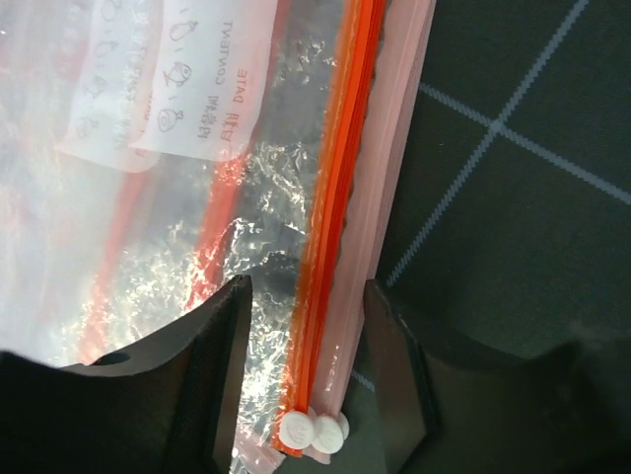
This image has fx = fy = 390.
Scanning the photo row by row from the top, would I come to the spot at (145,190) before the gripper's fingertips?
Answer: yes
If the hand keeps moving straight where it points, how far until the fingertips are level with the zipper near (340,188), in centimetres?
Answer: 2.1 cm
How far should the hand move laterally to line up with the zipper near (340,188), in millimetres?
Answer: 12 mm right
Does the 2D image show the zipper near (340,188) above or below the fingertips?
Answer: above
